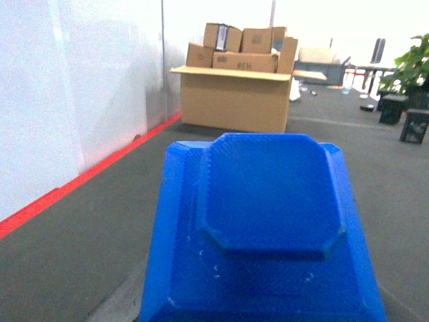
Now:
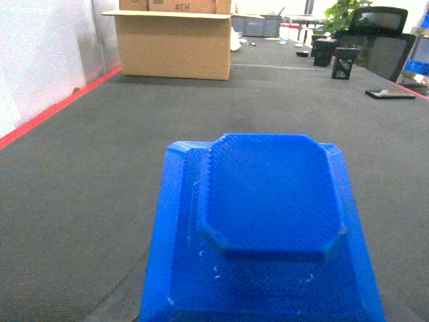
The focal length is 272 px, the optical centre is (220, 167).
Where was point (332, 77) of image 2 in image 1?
[401, 140]
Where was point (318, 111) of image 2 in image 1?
[380, 184]
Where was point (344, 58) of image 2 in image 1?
[417, 121]
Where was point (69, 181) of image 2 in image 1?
[109, 244]
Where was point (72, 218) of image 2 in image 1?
[103, 293]
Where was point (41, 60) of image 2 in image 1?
[111, 112]
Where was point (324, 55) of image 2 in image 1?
[392, 113]
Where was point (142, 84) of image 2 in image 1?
[198, 135]
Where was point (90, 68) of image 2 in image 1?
[153, 116]
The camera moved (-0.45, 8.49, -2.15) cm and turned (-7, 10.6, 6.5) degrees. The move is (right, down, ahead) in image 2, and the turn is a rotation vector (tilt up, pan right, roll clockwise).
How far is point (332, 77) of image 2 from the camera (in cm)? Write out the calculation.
In image 1: (401, 140)
Lens distortion: small
Corrected for the turn = (401, 140) rotated by (7, -10.6, -6.5) degrees = (333, 94)
Parallax in y = 94 - 77 = 17 px
Pixels from centre = 94 - 167 = -73 px
Depth = (focal length · move down - pixels from centre · move ahead) / parallax = (272 · 8.49 - (-73) · (-2.15)) / 17 = (2309.28 - 156.95) / 17 = 2152.33 / 17 = 126.6 cm
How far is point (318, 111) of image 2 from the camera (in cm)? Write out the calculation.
In image 1: (380, 184)
Lens distortion: small
Corrected for the turn = (380, 184) rotated by (7, -10.6, -6.5) degrees = (318, 137)
Parallax in y = 137 - 111 = 26 px
Pixels from centre = 137 - 167 = -30 px
Depth = (focal length · move down - pixels from centre · move ahead) / parallax = (272 · 8.49 - (-30) · (-2.15)) / 26 = (2309.28 - 64.5) / 26 = 2244.78 / 26 = 86.3 cm
